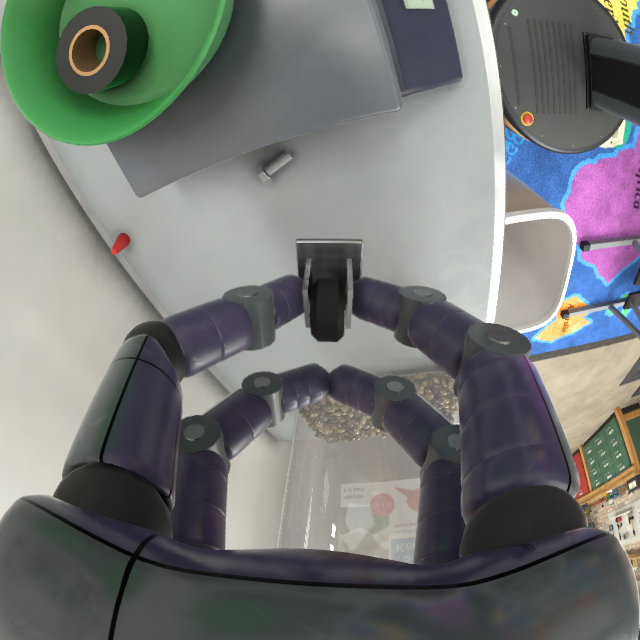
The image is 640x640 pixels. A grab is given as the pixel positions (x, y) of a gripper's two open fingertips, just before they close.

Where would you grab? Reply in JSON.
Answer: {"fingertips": [[247, 173], [305, 155]]}

